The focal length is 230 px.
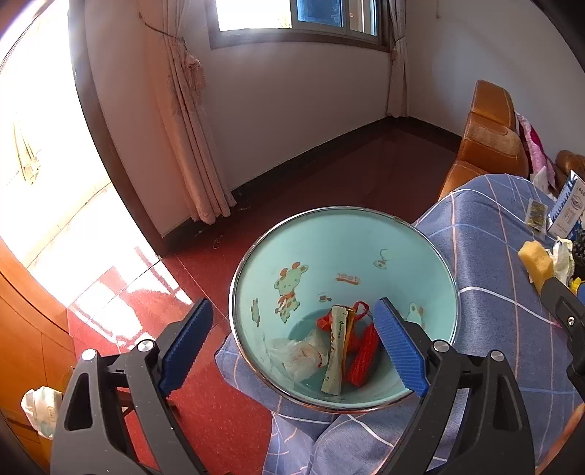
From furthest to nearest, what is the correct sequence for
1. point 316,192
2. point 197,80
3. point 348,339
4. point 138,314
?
point 316,192 > point 138,314 > point 197,80 > point 348,339

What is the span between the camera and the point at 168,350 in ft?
0.217

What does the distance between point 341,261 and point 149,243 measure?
3.193 feet

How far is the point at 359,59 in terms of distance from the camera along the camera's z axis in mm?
1284

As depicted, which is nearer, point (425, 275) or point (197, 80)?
point (425, 275)

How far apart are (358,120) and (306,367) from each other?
1944 mm

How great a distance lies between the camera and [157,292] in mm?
885

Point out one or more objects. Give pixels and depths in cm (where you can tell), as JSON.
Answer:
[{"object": "bin", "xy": [344, 255], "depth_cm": 31.1}, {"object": "clear bag", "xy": [300, 356]}, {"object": "red net", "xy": [363, 356]}, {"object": "long flat sachet", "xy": [338, 354], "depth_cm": 31.7}]

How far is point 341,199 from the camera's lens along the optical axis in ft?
4.141

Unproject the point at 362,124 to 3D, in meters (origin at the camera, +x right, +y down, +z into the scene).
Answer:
(0.623, -1.038, 1.774)

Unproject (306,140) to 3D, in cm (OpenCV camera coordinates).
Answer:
(9.4, -66.3, 139.3)

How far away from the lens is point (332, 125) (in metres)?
1.504

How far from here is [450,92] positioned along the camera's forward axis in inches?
59.98

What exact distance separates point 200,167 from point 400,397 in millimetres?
920

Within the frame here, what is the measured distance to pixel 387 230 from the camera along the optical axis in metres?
0.258

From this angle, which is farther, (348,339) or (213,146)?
(213,146)

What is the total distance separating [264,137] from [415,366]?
1.249 meters

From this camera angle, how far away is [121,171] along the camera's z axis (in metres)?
0.664
